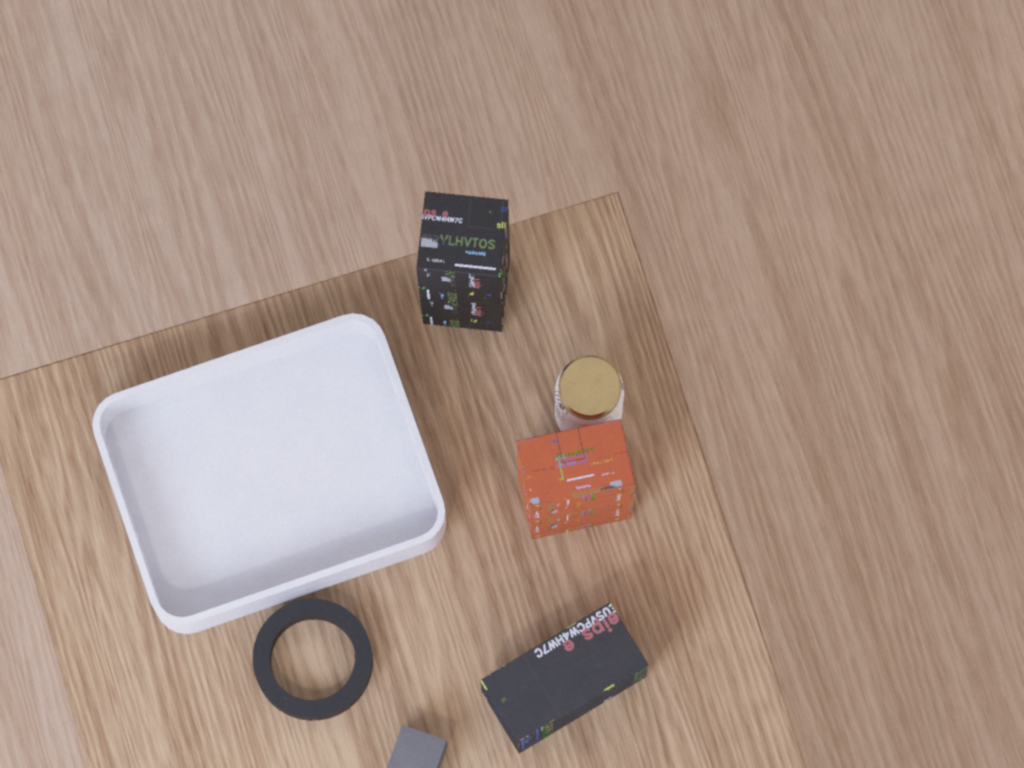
**Distance of the jar at 588,393 relative to the spot at pixel 382,494? No need to be exact.**
23 centimetres

**Depth order question: does the box at 564,677 come after the spot at pixel 669,307 going away from the camera? Answer yes or no.**
No

**From this vantage point, how far off is the jar at 588,393? No need to be exact.**
364 centimetres

**depth from camera for the spot at pixel 526,400
No need to be exact.**
376 centimetres

**need distance the box at 564,677 to the spot at pixel 543,521
No need to be exact.**
14 centimetres

**Checking: how far is the spot at pixel 543,521 from my camera right now? No need to be exact.**
366 centimetres

**Given the spot at pixel 474,548 and the spot at pixel 859,79, return the one closer to the camera.**
The spot at pixel 474,548

